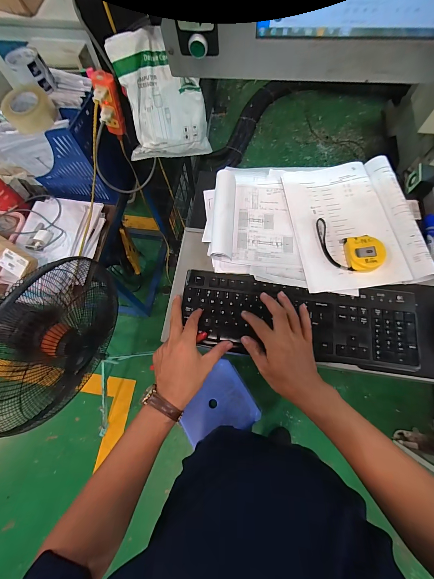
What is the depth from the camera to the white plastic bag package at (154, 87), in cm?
64.3
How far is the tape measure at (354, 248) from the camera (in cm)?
50.8
